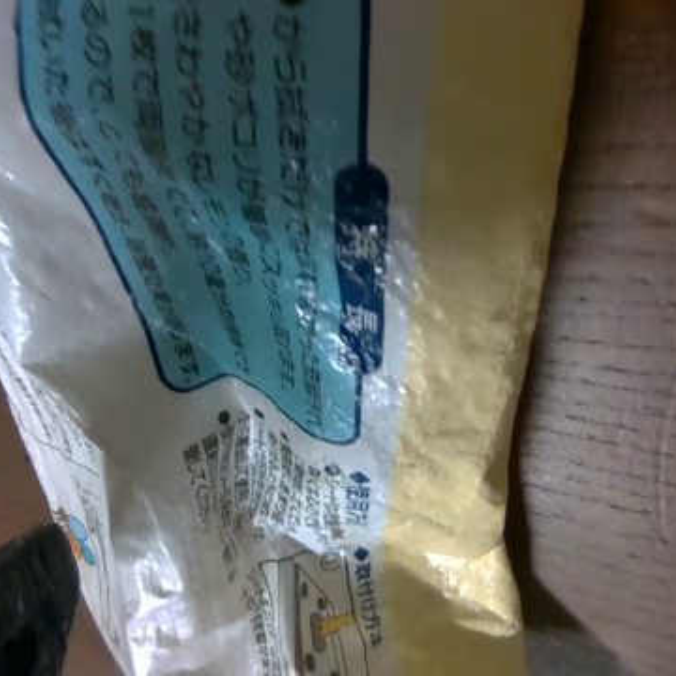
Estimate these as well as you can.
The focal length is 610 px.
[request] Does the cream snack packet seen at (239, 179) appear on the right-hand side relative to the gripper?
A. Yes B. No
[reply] B.
